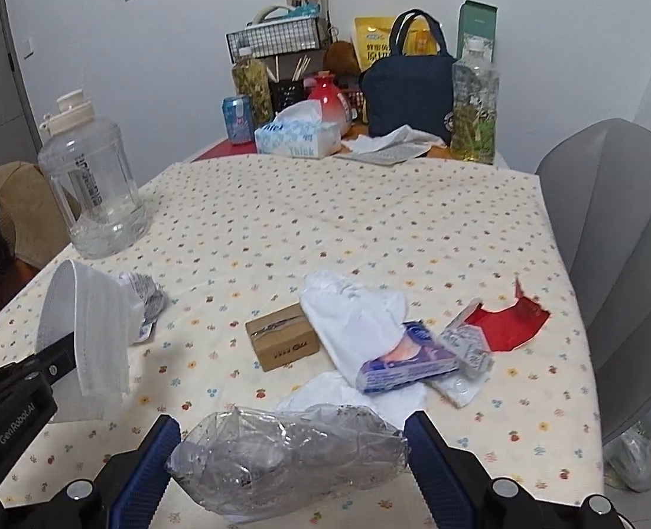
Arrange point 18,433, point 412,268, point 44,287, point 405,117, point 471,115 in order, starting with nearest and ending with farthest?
point 18,433, point 412,268, point 44,287, point 471,115, point 405,117

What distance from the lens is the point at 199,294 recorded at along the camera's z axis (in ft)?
1.109

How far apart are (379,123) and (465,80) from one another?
0.215 m

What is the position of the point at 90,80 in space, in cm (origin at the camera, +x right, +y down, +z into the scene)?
(-91.3, -80.2, 111.4)

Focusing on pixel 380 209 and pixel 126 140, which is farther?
pixel 126 140

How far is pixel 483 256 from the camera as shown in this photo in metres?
0.365

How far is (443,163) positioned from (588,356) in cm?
40.6

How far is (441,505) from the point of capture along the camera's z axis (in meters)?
0.075

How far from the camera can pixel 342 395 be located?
210 millimetres

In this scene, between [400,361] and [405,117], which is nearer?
[400,361]

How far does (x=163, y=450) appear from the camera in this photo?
0.086m

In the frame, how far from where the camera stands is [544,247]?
38.3 centimetres

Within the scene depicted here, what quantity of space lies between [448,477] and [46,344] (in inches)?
7.93

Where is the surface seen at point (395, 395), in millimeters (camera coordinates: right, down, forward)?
(45, 80, 213)

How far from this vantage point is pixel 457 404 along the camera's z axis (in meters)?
0.223

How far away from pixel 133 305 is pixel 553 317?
1.125 ft

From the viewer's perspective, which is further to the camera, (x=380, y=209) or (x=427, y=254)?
(x=380, y=209)

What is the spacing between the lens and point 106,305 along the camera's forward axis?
17.6cm

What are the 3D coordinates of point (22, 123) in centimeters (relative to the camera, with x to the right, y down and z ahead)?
(-143.8, -78.1, 122.3)

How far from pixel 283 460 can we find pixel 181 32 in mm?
1288

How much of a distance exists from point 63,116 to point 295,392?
0.422m

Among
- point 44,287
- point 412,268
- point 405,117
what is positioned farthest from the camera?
point 405,117

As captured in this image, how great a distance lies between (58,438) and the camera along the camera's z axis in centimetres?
20.2
